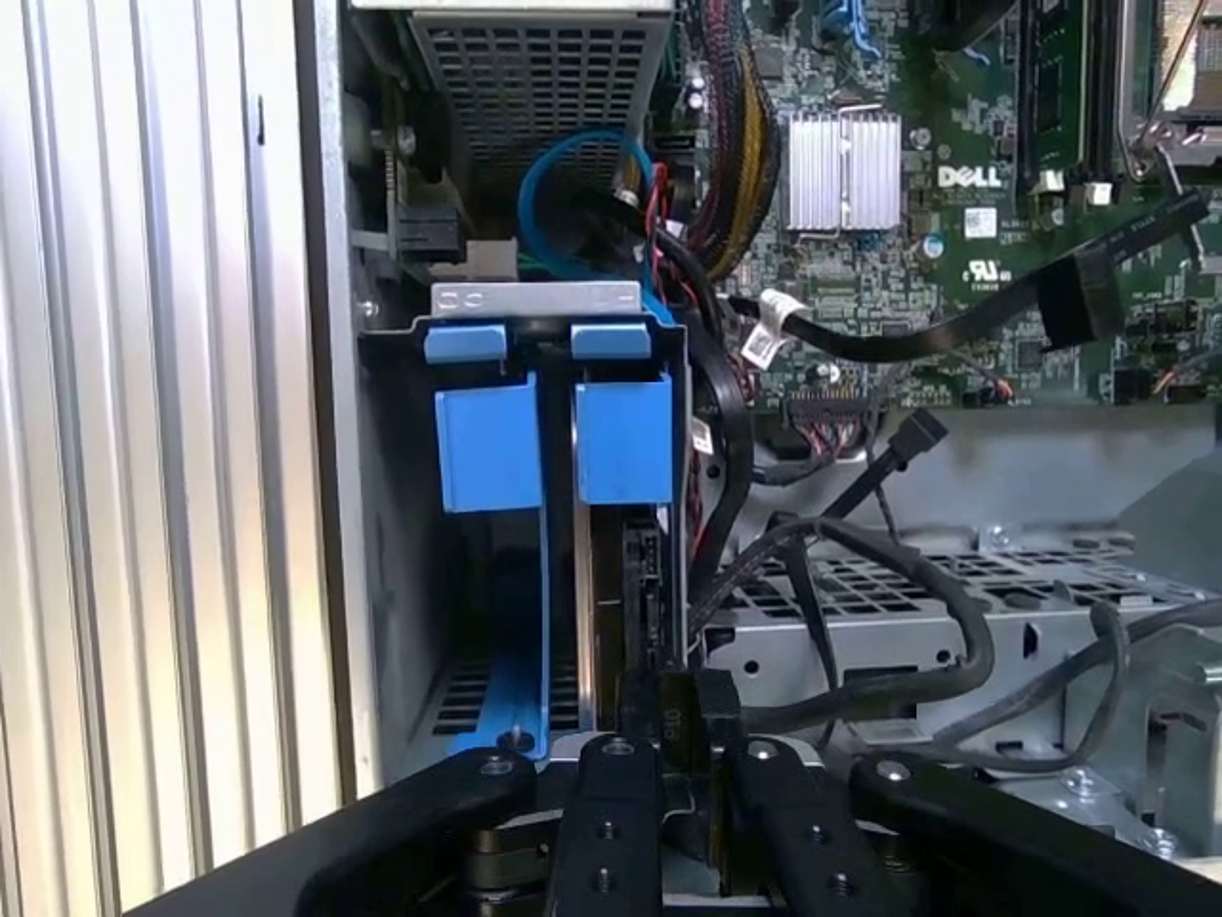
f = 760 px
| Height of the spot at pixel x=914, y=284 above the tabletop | 1.6 centimetres. |
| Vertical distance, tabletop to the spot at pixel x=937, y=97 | 1.8 centimetres. |
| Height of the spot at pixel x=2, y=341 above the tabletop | 0.0 centimetres. |
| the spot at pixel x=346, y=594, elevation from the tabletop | 16.4 centimetres. |
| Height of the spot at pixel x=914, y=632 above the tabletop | 9.3 centimetres. |
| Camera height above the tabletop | 31.4 centimetres. |
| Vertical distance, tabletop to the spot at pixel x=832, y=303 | 1.6 centimetres. |
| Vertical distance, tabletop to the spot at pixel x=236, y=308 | 0.0 centimetres. |
